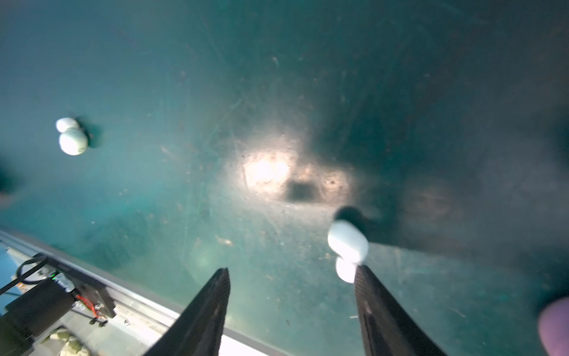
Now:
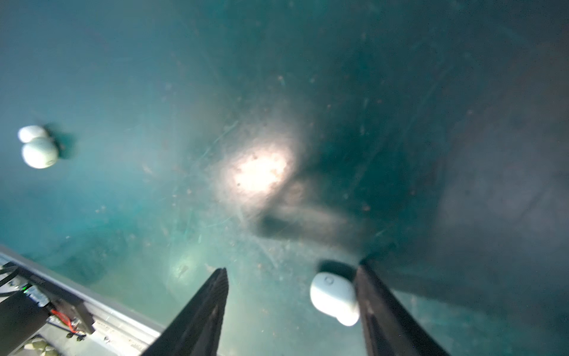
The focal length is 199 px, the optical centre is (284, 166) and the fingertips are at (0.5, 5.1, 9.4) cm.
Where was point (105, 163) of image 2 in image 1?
[128, 148]
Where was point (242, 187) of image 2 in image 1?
[246, 159]
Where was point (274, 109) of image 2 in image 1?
[271, 86]
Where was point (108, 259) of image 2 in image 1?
[129, 240]
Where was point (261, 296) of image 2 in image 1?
[266, 262]
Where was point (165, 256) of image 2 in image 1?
[180, 232]
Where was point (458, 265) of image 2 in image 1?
[432, 215]
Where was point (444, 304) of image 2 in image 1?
[424, 253]
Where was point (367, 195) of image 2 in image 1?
[351, 155]
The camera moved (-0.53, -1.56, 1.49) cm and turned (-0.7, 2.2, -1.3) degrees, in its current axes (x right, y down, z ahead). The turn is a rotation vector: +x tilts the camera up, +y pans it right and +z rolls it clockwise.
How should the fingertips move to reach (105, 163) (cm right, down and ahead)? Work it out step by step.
In image 1: (128, 148)
Lens distortion: small
Corrected for the turn = (128, 148) rotated by (0.7, -2.2, 1.3) degrees = (116, 141)
Shift in y = 141 - 163 = -22 px
Pixels from centre = 141 - 166 = -25 px
Depth = (focal length * move down - pixels from centre * move ahead) / shift = (199 * (-1.56) - (-25) * 1.49) / (-22) = (-310.44 - (-37.25)) / (-22) = -273.19 / (-22) = 12.4 cm
Right of the camera = (x - centre x) * depth / focal length = (105 - 284) * 12.4 / 199 = -11.2 cm
Down from the camera = (y - centre y) * depth / focal length = (163 - 166) * 12.4 / 199 = -0.2 cm
From the fingertips = (right, down, depth) - fingertips = (-11.2, -0.2, 12.4) - (0.5, 5.1, 9.4) = (-11.7, -5.3, 3.0) cm
Between the fingers? no
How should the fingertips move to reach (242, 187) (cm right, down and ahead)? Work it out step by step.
In image 1: (246, 159)
Lens distortion: small
Corrected for the turn = (246, 159) rotated by (0.7, -2.2, 1.3) degrees = (238, 156)
Shift in y = 156 - 187 = -31 px
Pixels from centre = 156 - 166 = -10 px
Depth = (focal length * move down - pixels from centre * move ahead) / shift = (199 * (-1.56) - (-10) * 1.49) / (-31) = (-310.44 - (-14.9)) / (-31) = -295.54 / (-31) = 9.5 cm
Right of the camera = (x - centre x) * depth / focal length = (242 - 284) * 9.5 / 199 = -2.0 cm
Down from the camera = (y - centre y) * depth / focal length = (187 - 166) * 9.5 / 199 = 1.0 cm
From the fingertips = (right, down, depth) - fingertips = (-2.0, 1.0, 9.5) - (0.5, 5.1, 9.4) = (-2.5, -4.1, 0.1) cm
Between the fingers? no
